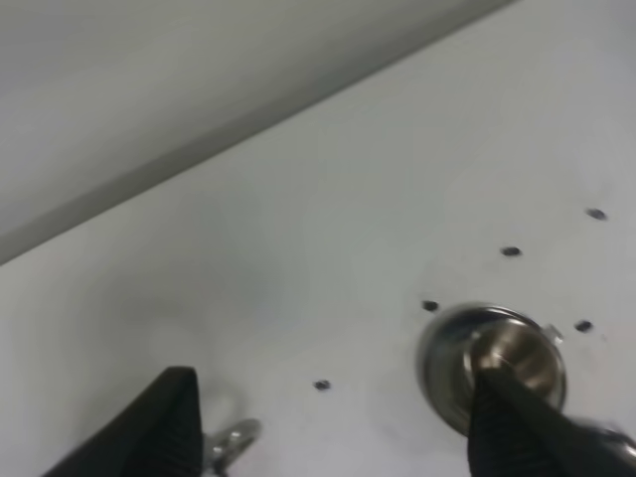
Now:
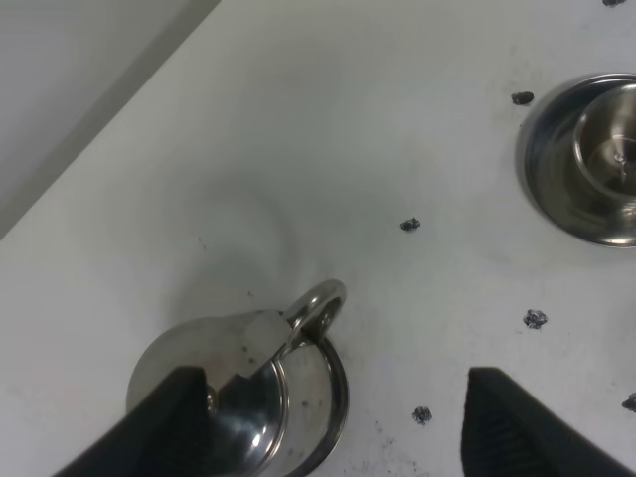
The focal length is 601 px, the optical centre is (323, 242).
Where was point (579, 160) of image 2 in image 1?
[468, 369]
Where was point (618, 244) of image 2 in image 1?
hidden
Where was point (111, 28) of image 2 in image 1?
[106, 147]
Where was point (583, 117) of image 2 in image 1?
[475, 334]
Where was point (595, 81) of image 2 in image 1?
[488, 309]
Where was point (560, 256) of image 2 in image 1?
[437, 443]
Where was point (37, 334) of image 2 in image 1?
out of view
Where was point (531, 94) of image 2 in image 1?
[437, 305]
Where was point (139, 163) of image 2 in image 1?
[91, 267]
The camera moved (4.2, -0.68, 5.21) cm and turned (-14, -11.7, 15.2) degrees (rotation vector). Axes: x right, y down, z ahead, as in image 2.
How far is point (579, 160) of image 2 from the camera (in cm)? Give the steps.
In image 1: (468, 369)
Lens distortion: small
Without the rotation = (468, 369) rotated by (14, 11.7, -15.2) degrees = (614, 164)
Parallax in x = 614 - 579 = 35 px
Pixels from centre = 614 - 323 = 291 px
Depth = (focal length * move right - pixels from centre * move ahead) / parallax = (601 * 4.2 - 291 * 5.21) / 35 = (2524.2 - 1516.11) / 35 = 1008.09 / 35 = 28.8 cm
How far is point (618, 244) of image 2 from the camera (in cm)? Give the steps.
In image 1: hidden, so can't triangulate
Depth ~ 31.4 cm
